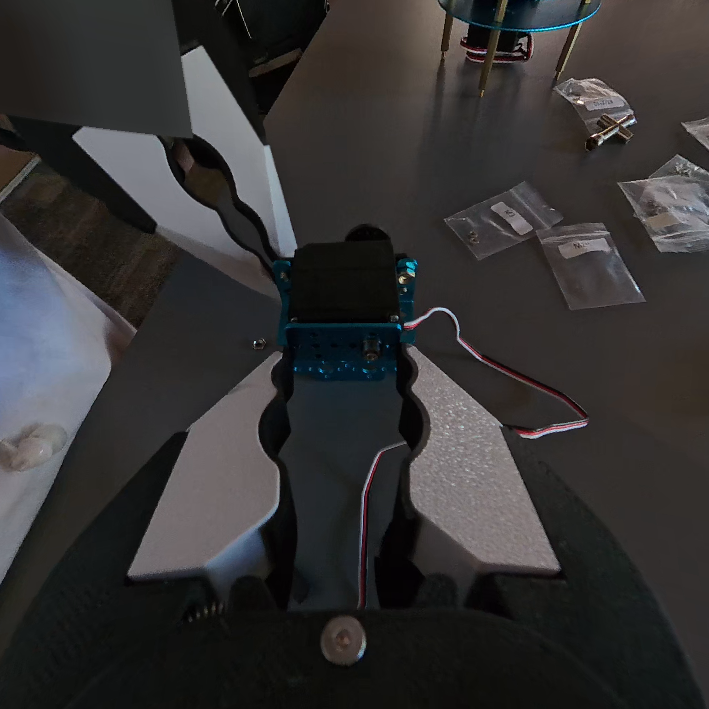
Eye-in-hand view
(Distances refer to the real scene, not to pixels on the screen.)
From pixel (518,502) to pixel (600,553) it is 0.015 meters.
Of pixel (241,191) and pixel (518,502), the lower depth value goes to pixel (518,502).
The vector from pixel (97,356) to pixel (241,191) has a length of 0.114 meters.
